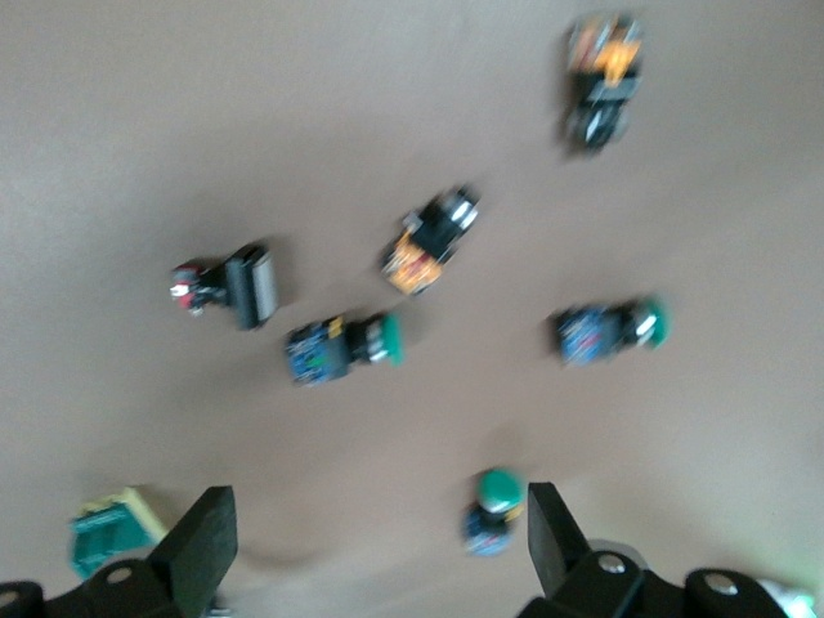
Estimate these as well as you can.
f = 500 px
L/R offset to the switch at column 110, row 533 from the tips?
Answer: Left: 22.2 cm
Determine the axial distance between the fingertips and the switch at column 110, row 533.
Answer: ~20.4 cm
